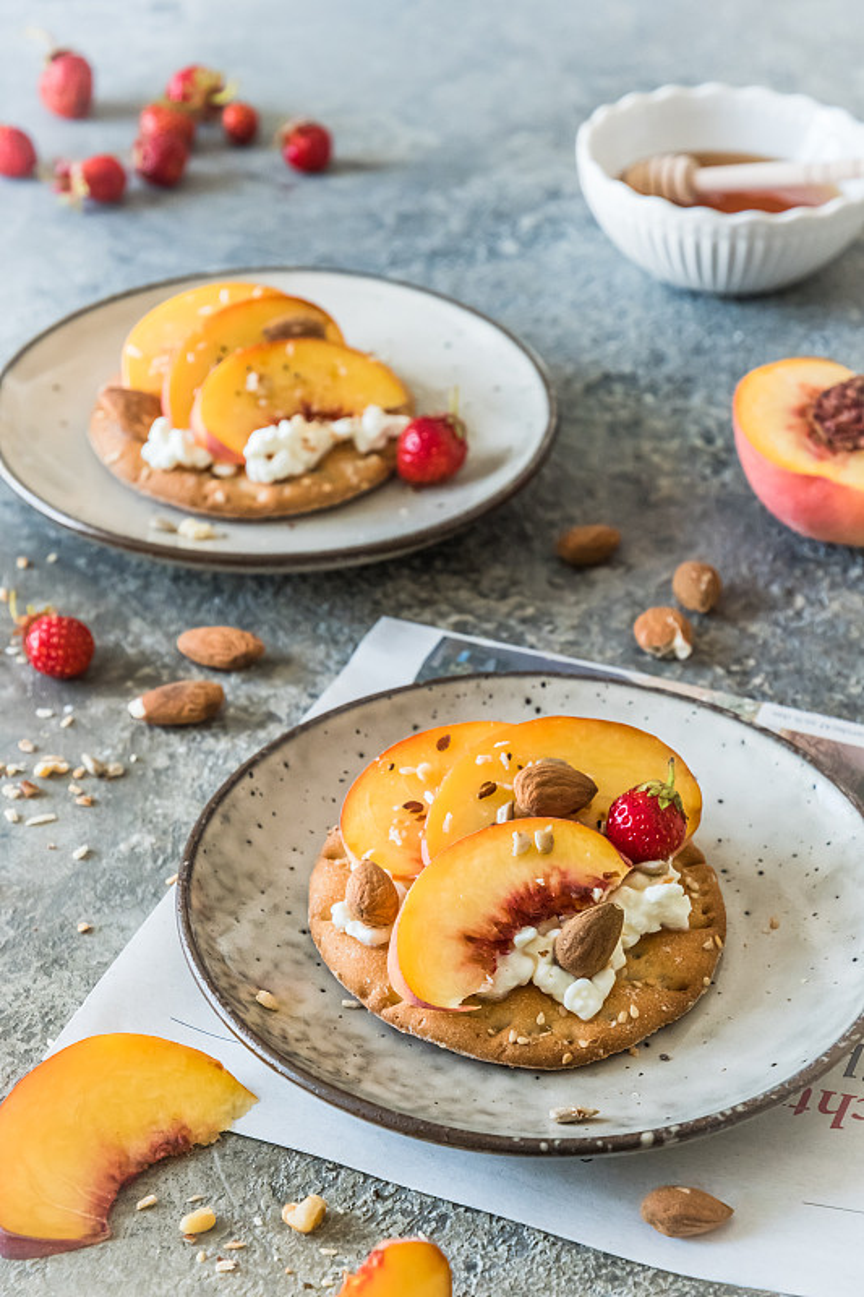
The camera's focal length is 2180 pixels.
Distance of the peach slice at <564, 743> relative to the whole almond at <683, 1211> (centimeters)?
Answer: 12.4 cm
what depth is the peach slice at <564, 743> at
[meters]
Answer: 0.571 m
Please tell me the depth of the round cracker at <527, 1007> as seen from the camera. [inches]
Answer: 21.3 in
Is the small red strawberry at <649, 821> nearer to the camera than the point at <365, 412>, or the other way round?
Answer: the small red strawberry at <649, 821>
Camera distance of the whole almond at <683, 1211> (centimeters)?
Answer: 51.4 cm
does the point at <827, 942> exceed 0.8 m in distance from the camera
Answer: no
